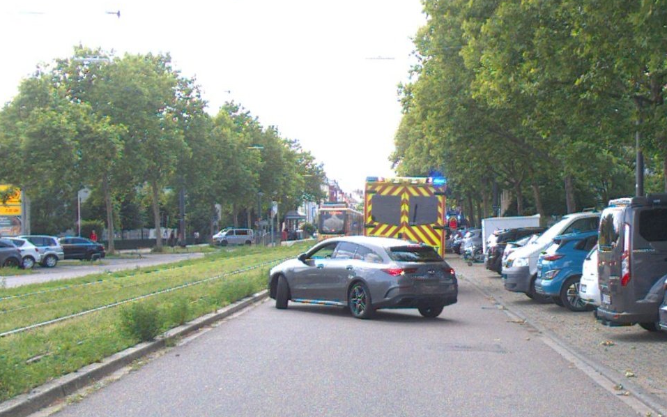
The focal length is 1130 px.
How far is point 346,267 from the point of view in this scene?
2090 cm

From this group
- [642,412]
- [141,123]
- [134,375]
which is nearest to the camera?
[642,412]

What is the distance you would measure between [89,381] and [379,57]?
1482 inches

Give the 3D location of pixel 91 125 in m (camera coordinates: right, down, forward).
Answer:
(-12.84, -4.22, 62.31)

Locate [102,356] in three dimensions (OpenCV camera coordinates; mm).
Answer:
(-2533, 1566, 12801)

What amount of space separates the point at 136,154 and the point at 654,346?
61.8 metres

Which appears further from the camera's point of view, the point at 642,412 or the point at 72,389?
the point at 72,389

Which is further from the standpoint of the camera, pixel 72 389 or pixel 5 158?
pixel 5 158

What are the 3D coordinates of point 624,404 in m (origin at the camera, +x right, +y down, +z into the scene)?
(2.72, 1.75, 10.31)

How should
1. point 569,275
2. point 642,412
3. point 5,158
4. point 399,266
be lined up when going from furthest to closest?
point 5,158 → point 569,275 → point 399,266 → point 642,412

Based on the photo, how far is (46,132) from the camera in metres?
57.1

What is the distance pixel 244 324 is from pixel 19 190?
152 feet

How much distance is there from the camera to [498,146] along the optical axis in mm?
65228

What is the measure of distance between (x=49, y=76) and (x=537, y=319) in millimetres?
58444

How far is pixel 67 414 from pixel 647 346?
841cm

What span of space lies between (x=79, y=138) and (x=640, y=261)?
49.2 metres

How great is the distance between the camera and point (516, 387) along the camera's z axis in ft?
37.5

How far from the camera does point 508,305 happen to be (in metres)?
24.5

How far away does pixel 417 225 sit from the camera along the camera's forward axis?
97.3 ft

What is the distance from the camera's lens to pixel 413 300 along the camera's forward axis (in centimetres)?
2003

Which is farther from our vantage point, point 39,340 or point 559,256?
point 559,256

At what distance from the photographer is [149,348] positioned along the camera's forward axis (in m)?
14.3

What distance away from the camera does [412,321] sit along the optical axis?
65.4 feet
